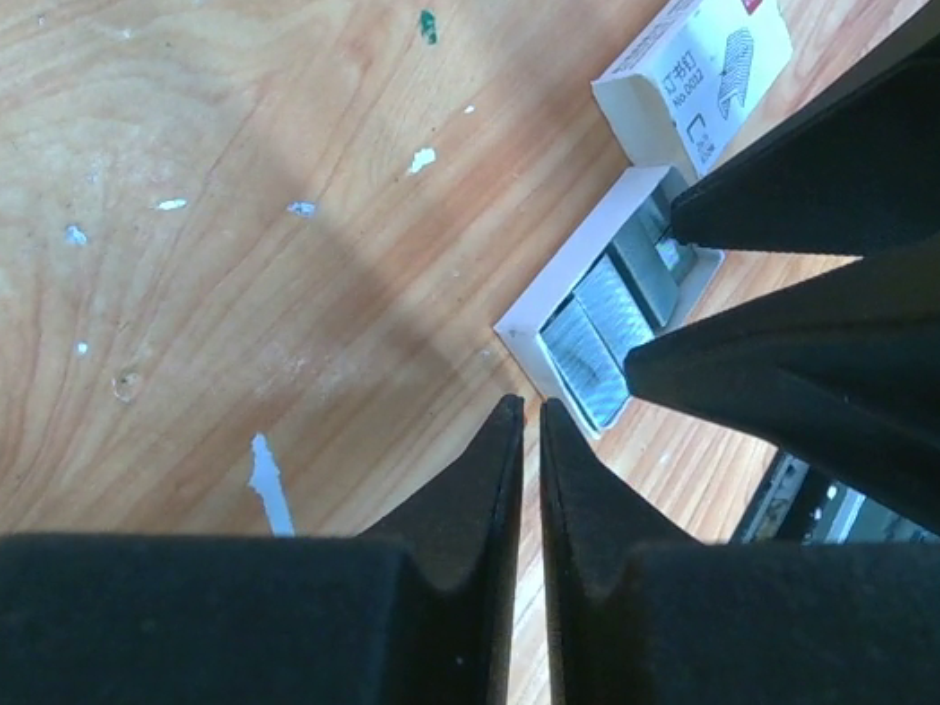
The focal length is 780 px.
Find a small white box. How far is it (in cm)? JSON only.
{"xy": [678, 92], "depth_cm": 16.9}
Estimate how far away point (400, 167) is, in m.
0.145
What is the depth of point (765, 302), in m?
0.129
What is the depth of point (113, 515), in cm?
11.5
